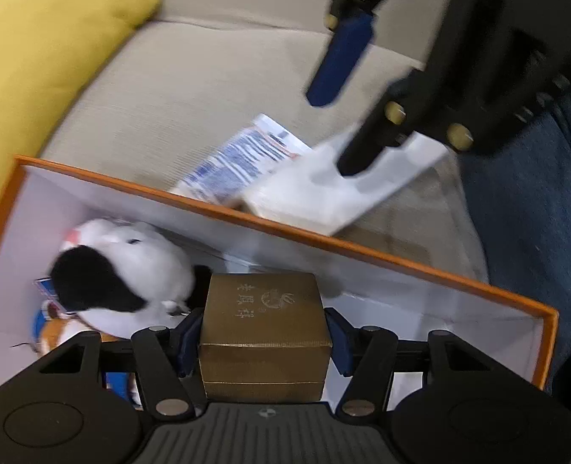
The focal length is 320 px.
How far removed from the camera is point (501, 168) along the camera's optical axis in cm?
20.8

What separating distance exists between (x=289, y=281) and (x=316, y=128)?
166mm

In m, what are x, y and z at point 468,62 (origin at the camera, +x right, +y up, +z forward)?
(0.063, 0.058, 0.081)

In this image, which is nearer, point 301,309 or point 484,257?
point 301,309

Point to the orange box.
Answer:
(392, 260)

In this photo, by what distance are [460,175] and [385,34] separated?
0.180 meters

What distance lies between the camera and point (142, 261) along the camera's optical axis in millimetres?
162

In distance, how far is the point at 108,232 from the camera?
168 millimetres

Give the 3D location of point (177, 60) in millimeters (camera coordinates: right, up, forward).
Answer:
(-124, 203, 308)

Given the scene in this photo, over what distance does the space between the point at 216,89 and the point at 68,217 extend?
0.617 ft

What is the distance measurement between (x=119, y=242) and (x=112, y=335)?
5.9cm

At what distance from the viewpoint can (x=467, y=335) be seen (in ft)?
0.581

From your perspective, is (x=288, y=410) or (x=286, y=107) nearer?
(x=288, y=410)

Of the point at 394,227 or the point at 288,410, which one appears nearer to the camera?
the point at 288,410

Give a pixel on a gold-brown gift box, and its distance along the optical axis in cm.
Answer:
[265,321], 12.6 cm

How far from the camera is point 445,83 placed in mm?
88

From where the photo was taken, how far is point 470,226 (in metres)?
0.259

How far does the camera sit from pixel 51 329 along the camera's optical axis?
6.46 inches

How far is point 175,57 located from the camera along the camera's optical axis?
31.1cm
